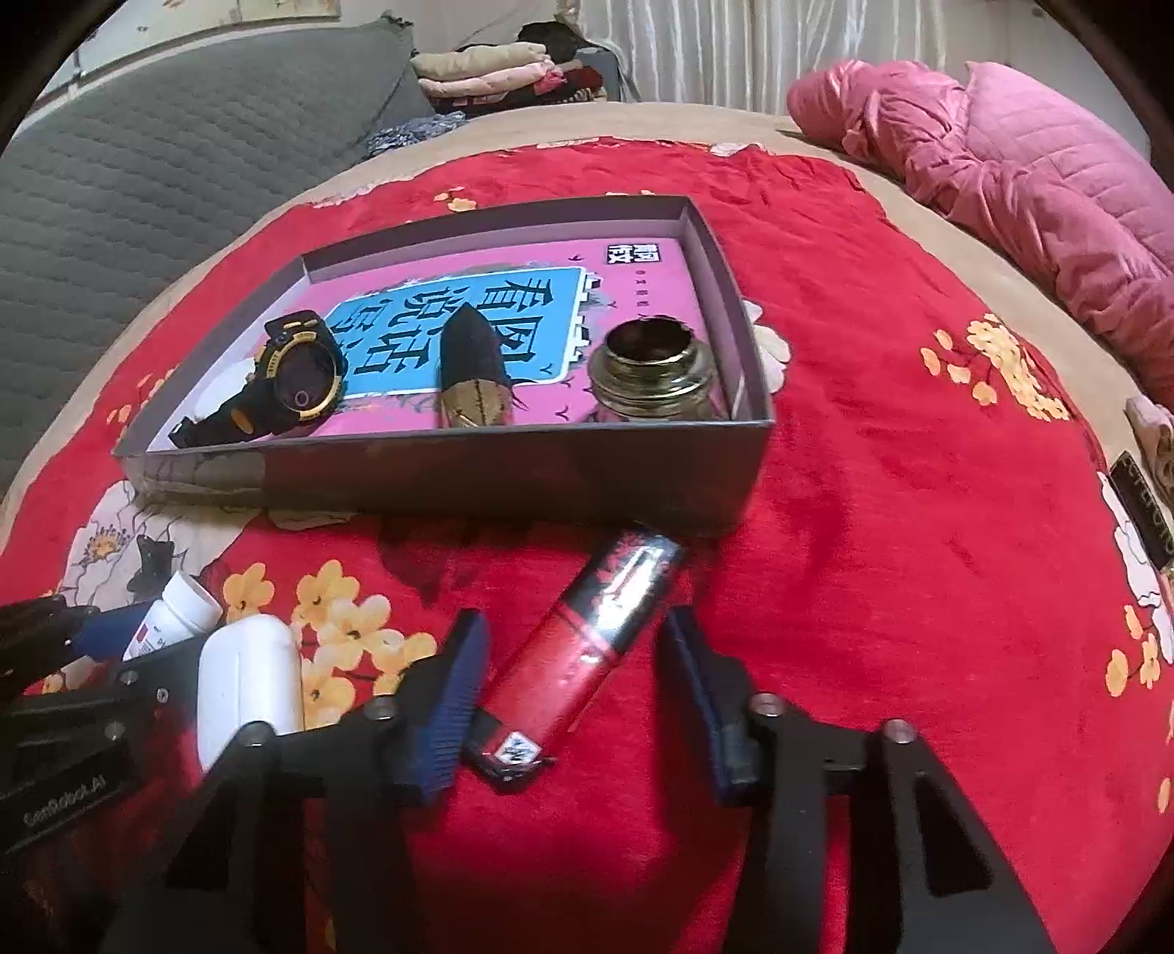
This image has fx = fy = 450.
- Let's figure out how wide the red-and-black patterned lighter located at (580, 641) is. Roughly is fine. Reply in plain English.
- I'd say 2 cm.
- camera to the red-and-black patterned lighter located at (580, 641) distance pls
Roughly is fine. Reply in plain English.
- 11 cm or so.
- How far back from the lens is the watch located at (295, 382)? Roughly is fine. Reply in plain English.
- I'd say 15 cm.
